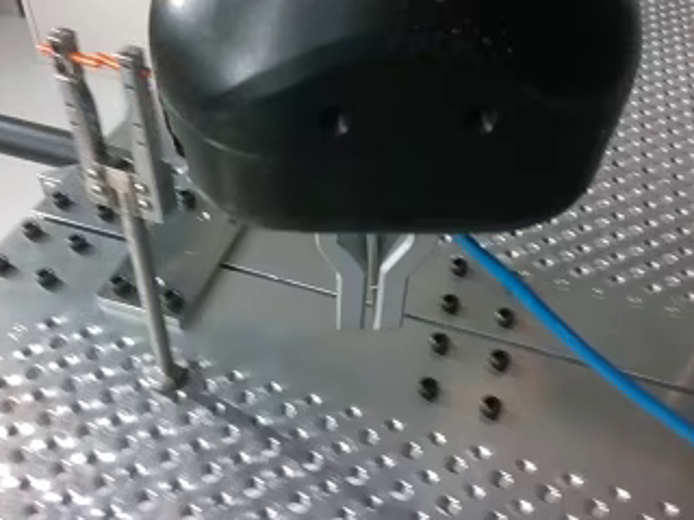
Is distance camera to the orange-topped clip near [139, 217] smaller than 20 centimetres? No
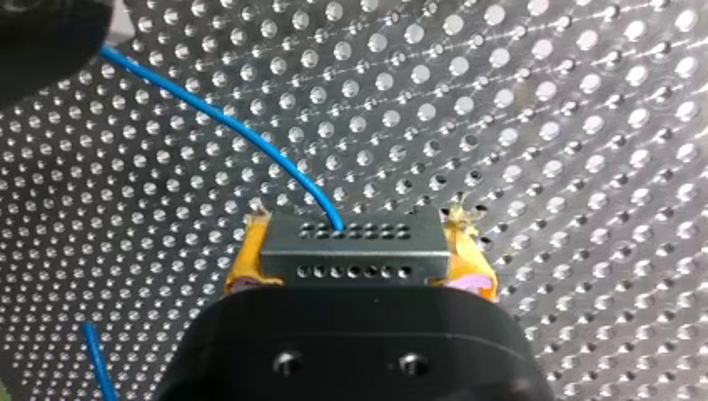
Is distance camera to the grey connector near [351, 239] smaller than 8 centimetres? No
